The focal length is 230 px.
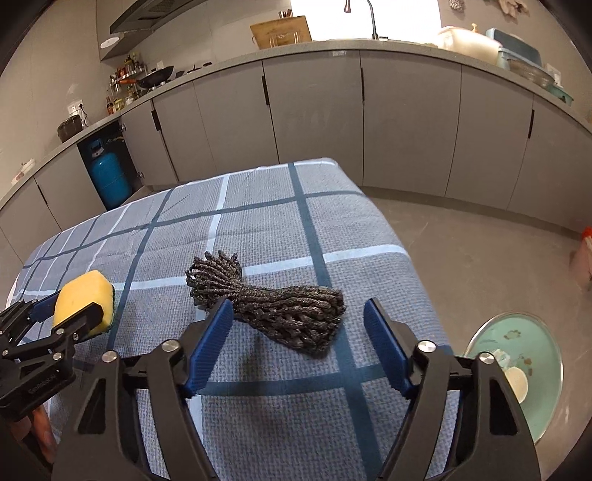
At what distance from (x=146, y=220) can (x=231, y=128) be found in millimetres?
960

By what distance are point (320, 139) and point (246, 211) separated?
0.845 meters

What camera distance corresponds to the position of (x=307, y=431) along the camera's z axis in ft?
0.329

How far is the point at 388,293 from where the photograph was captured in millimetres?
164

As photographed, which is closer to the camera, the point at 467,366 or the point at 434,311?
the point at 467,366

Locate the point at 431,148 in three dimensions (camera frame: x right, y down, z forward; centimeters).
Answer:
(59.2, -41.3, 80.9)

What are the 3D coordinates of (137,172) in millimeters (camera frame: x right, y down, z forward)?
(-1319, -587, 1501)

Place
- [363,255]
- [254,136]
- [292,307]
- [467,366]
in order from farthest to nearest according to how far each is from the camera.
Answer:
[254,136], [363,255], [292,307], [467,366]

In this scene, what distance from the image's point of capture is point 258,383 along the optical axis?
0.127m

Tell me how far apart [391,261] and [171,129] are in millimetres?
1478

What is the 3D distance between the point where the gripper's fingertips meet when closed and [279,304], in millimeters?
11

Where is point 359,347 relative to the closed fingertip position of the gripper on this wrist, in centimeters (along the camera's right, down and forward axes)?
(4.1, 3.3, 0.7)

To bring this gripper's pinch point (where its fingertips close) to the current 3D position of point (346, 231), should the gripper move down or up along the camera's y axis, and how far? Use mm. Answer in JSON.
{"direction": "up", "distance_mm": 48}

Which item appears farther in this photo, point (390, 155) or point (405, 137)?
point (390, 155)

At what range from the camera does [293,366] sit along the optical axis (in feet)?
0.440

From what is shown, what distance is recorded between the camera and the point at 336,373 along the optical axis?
0.126m

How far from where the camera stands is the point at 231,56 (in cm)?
118.9

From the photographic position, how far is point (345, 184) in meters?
0.297

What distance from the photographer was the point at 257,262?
206 mm

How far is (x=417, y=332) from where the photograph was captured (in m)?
0.135

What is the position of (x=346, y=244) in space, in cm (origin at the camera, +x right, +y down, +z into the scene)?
(4.6, 0.1, 20.8)

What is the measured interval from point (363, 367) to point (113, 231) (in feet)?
1.285

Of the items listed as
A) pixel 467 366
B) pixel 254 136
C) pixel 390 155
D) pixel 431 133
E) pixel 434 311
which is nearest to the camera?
pixel 467 366

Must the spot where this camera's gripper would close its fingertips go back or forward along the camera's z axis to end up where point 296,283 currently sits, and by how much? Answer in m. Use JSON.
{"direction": "forward", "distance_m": 0.055}

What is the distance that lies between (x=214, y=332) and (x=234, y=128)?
3.891 feet

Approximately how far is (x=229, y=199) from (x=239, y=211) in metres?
0.037
